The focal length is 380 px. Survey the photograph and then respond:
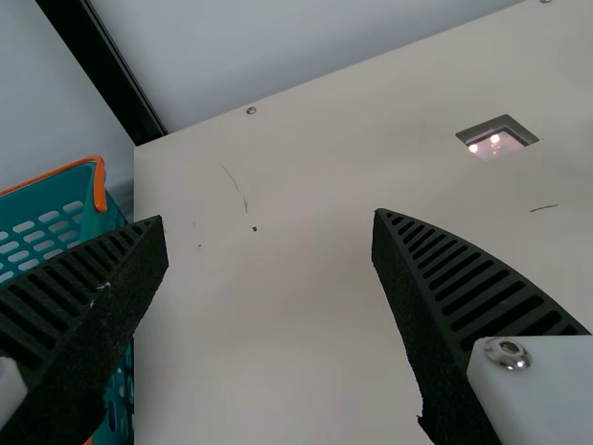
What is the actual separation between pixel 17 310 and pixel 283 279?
256 millimetres

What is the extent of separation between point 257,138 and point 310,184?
0.368ft

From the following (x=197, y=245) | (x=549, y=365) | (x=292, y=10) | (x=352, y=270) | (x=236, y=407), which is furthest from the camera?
(x=292, y=10)

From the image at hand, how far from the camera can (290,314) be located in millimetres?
310

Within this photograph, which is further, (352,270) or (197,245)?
(197,245)

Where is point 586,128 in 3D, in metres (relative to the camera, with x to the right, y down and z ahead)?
(0.283, -0.092, 0.359)

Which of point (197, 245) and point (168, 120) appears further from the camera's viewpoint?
point (168, 120)

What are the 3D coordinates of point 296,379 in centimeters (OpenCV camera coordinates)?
(0.0, 11.6, 27.8)

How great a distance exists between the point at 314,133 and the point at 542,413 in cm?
40.8

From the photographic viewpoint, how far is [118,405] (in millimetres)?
271

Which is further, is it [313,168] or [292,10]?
[292,10]

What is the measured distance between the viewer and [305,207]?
14.82 inches

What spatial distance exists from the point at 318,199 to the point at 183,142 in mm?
218

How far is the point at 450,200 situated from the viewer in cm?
34.3

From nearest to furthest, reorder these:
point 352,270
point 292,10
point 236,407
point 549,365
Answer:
point 549,365
point 236,407
point 352,270
point 292,10

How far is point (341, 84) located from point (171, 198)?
262 mm

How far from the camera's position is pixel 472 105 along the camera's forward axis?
413 millimetres

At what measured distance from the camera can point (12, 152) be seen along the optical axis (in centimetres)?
50.6

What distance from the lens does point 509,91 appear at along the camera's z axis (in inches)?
16.31

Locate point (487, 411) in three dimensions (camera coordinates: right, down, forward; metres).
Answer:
(0.033, 0.033, 0.064)

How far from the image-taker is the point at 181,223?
1.310 feet

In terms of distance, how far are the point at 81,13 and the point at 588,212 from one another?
20.83 inches

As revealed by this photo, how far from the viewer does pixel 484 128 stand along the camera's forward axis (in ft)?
1.275
